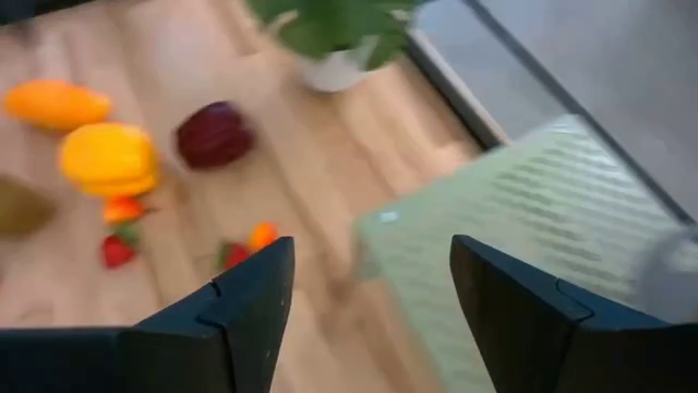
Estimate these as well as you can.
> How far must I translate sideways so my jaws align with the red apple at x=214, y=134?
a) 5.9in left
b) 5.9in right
a
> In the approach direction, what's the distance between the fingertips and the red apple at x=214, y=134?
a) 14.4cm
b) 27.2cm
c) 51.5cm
b
